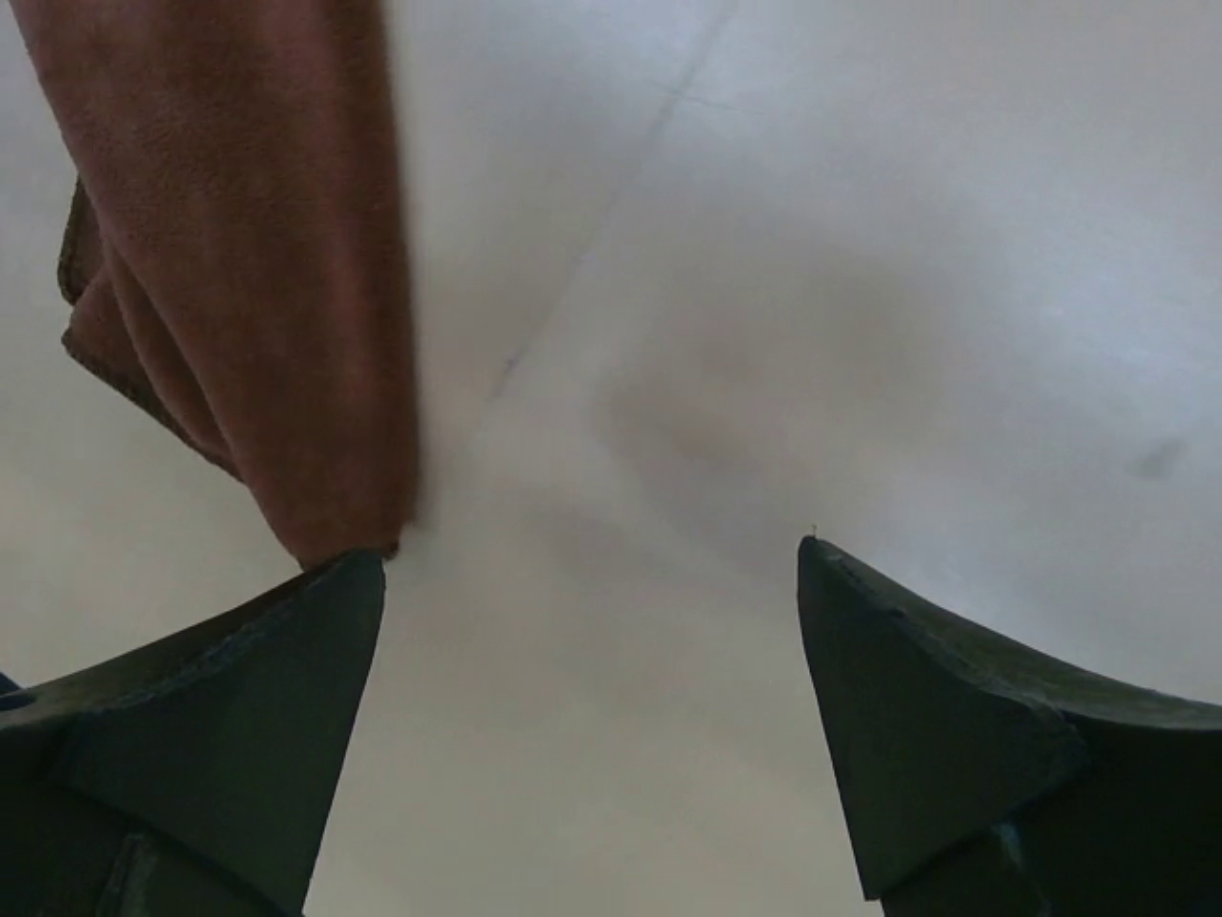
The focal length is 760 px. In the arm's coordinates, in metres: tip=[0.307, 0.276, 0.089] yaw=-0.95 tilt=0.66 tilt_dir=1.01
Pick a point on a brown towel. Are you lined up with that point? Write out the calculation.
Brown towel: pixel (235, 266)
Going straight down, the gripper lands at: (658, 479)
Error right in the picture ≈ -0.114 m
Error up in the picture ≈ 0.057 m
Picture right, in the arm's axes = (cos(yaw), sin(yaw)) = (cos(-0.95), sin(-0.95)) = (0.582, -0.813)
Picture up, in the arm's axes = (-sin(yaw), cos(yaw)) = (0.813, 0.582)
Move = error right × picture right + error up × picture up = -0.114 × (0.582, -0.813) + 0.057 × (0.813, 0.582) = (-0.020, 0.126) m
Goal = tip + move = (0.307, 0.276) + (-0.020, 0.126) = (0.287, 0.402) m
Distance to move = √((-0.020)² + 0.126²) = 0.128 m
Lined up (within 0.02 m)? 0.128 ≥ 0.02, so no
